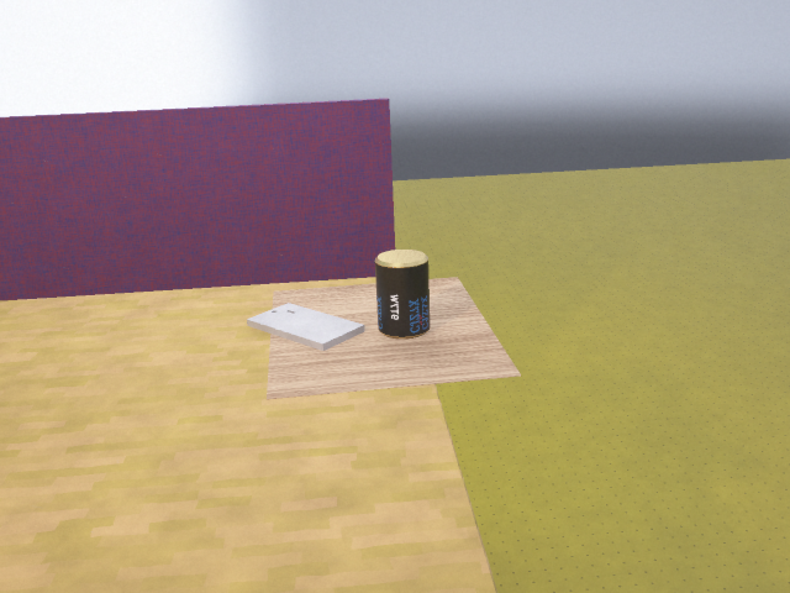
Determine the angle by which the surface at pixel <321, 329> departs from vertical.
90°

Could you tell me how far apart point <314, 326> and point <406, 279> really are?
15.8 cm

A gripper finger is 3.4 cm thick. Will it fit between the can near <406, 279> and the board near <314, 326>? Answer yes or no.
no

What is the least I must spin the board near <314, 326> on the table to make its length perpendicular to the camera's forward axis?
40°

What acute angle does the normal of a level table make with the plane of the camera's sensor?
20°

